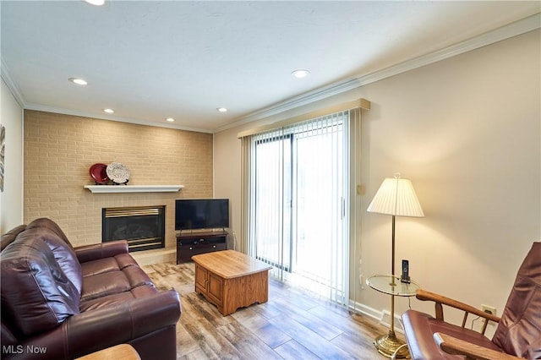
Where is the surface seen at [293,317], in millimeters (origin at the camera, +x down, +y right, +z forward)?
(1406, 238, 2648)

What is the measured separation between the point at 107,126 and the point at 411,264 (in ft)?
15.8

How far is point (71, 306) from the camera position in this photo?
1526 millimetres

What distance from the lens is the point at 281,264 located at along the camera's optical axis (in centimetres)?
366

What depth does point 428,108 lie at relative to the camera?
88.3 inches

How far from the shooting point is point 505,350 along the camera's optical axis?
154cm

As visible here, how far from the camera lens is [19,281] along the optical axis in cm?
127

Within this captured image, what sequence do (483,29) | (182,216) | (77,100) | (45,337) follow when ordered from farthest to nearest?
(182,216) > (77,100) > (483,29) > (45,337)

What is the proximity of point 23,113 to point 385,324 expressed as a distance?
17.4 feet

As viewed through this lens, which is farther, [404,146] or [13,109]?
[13,109]

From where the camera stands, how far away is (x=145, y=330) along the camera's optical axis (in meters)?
1.58

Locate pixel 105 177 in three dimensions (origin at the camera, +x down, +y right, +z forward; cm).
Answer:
(-4, -275, 430)

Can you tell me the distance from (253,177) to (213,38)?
8.06ft

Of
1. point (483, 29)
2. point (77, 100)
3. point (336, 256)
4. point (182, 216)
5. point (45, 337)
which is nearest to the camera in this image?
point (45, 337)

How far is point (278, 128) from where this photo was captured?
144 inches

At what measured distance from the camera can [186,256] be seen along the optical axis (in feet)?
14.5

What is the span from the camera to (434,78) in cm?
221

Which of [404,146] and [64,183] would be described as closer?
[404,146]

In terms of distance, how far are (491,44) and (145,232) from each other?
17.2 ft

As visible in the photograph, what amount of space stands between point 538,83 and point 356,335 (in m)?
2.36

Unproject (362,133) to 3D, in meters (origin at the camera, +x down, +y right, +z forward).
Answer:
(-0.49, 0.97, 2.72)

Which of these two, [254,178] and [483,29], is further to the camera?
[254,178]

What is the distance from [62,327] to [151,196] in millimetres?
3609
